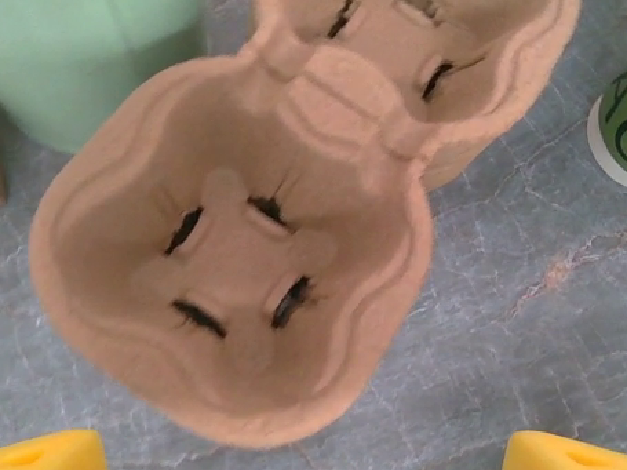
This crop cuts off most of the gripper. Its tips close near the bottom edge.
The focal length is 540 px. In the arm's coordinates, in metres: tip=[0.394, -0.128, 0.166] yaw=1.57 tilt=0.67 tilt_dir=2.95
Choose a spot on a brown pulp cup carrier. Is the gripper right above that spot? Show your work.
Brown pulp cup carrier: at (230, 247)
Spot straight below the gripper: (275, 423)
Offset right in the picture: about -0.012 m
Offset up in the picture: about 0.057 m
Picture right, in the arm's axes = (cos(yaw), sin(yaw)) = (cos(1.57), sin(1.57)) = (0.001, 1.000)
Picture up, in the arm's axes = (-sin(yaw), cos(yaw)) = (-1.000, 0.001)
Move = offset right * picture right + offset up * picture up = -0.012 * (0.001, 1.000) + 0.057 * (-1.000, 0.001) = (-0.057, -0.012) m
New position = tip + move = (0.394, -0.128) + (-0.057, -0.012) = (0.337, -0.140) m
Length of the move = sqrt((-0.057)^2 + (-0.012)^2) = 0.058 m
Lined up (within 0.02 m)? 0.058 >= 0.02, so no
